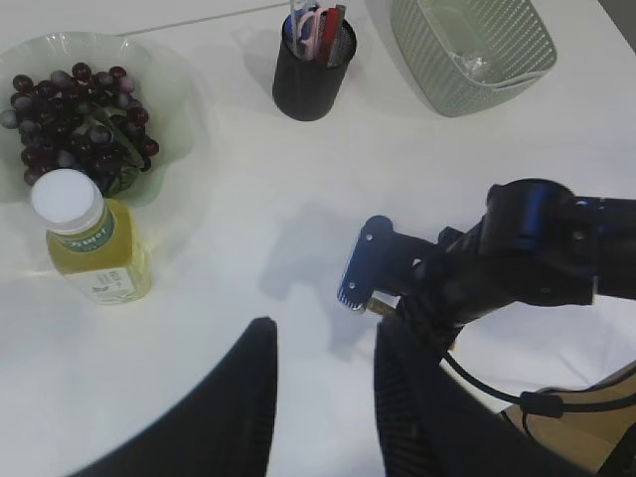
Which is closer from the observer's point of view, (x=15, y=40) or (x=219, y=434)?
(x=219, y=434)

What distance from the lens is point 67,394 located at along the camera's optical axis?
0.457 metres

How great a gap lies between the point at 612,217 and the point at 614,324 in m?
0.376

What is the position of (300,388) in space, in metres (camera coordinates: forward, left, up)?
(0.497, 0.018, -0.168)

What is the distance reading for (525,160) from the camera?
2.147 feet

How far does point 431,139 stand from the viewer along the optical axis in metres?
0.638

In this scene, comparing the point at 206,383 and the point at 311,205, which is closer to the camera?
the point at 206,383

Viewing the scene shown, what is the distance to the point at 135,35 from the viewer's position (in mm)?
608

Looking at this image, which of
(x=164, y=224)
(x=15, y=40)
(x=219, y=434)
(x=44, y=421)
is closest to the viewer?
(x=219, y=434)

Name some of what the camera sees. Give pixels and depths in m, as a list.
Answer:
- black pen holder (313, 69): 0.520 m

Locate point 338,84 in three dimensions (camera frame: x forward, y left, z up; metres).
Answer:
(0.571, -0.023, 0.160)

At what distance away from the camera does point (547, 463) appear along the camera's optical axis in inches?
2.51

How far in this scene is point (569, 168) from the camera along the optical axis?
26.14 inches

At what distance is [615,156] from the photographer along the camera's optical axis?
687 millimetres

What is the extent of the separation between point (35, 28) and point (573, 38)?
29.52 inches

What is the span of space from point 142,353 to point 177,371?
3.8cm

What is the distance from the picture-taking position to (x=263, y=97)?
0.612 metres

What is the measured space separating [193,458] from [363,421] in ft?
1.539
